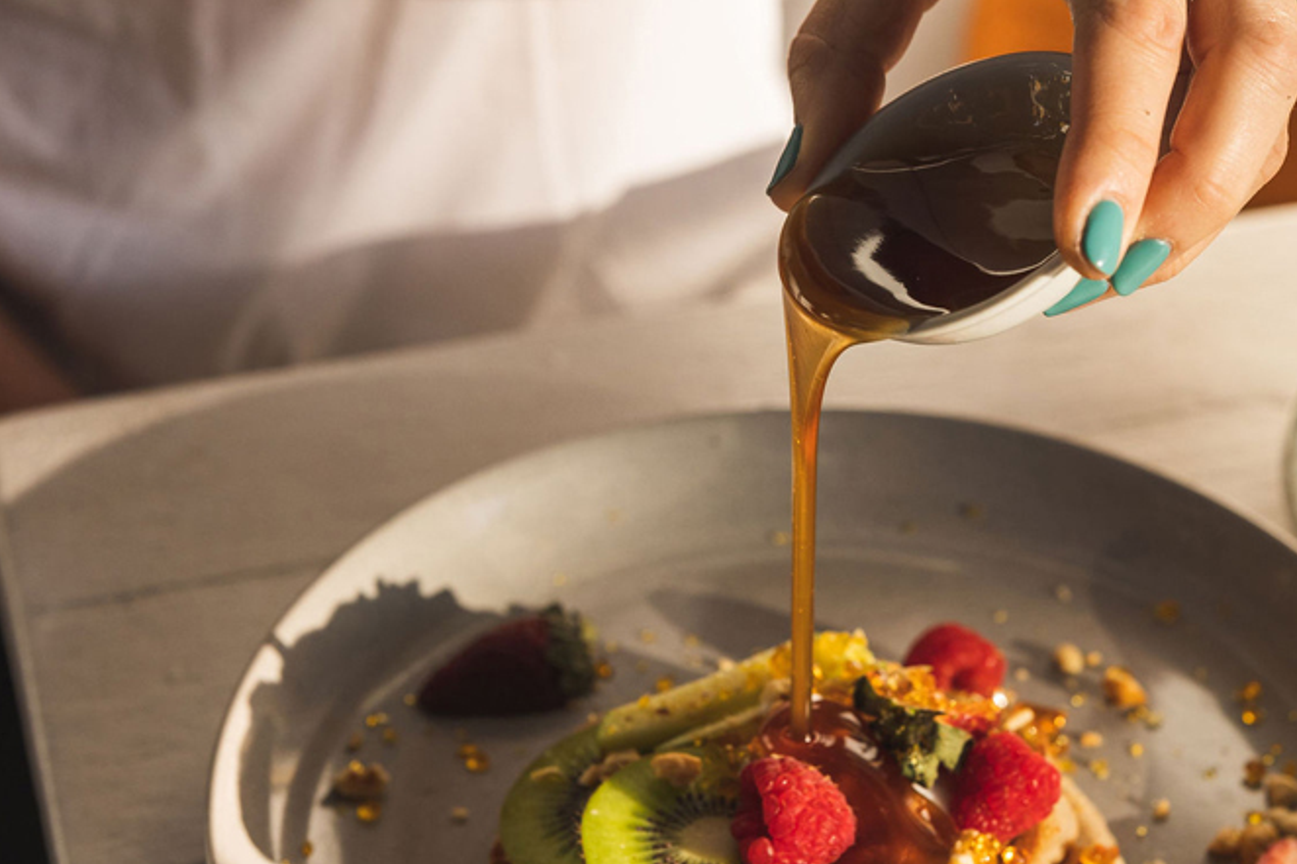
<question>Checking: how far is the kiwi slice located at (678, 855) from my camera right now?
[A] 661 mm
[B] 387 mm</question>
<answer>B</answer>
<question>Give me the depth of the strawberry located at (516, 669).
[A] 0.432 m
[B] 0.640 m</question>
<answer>A</answer>
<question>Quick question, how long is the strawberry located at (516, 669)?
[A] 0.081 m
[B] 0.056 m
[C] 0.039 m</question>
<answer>C</answer>
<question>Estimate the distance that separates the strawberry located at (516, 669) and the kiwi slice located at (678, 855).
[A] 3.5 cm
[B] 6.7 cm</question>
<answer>B</answer>
